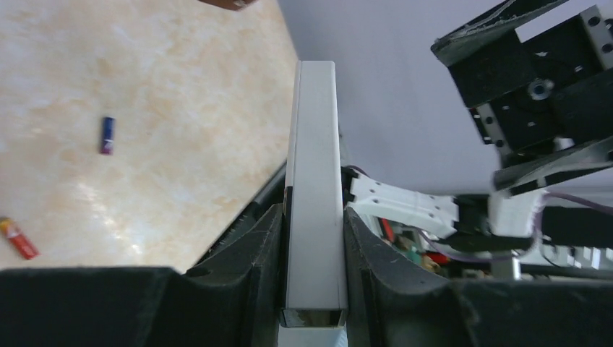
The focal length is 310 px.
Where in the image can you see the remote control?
(314, 181)

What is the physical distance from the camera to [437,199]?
0.562 m

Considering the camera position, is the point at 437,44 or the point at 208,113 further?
the point at 208,113

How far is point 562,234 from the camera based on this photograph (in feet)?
2.709

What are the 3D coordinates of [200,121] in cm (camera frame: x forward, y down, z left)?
(47.6, -7.9, 16.9)

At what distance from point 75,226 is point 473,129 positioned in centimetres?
75.4

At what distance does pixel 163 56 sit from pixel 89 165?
18.0 centimetres

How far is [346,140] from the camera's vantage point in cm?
88.6

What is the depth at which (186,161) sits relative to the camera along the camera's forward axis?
45.0 centimetres

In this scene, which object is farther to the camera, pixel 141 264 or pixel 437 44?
pixel 141 264

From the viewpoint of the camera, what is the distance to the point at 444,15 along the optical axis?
2.010 ft

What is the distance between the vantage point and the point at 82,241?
33.2cm

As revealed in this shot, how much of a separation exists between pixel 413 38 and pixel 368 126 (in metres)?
0.244

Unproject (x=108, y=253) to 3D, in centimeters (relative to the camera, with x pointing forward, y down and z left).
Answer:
(35.3, 9.1, 23.3)

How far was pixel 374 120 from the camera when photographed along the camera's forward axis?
809mm

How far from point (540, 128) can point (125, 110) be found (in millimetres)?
428

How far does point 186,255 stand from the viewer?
439 mm

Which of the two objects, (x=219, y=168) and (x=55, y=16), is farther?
(x=219, y=168)
